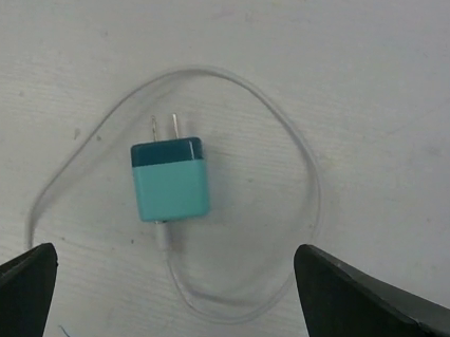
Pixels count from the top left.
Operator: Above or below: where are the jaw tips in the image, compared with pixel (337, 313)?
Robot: Above
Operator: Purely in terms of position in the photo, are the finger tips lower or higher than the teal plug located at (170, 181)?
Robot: Lower
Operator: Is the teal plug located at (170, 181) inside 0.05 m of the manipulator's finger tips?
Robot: No
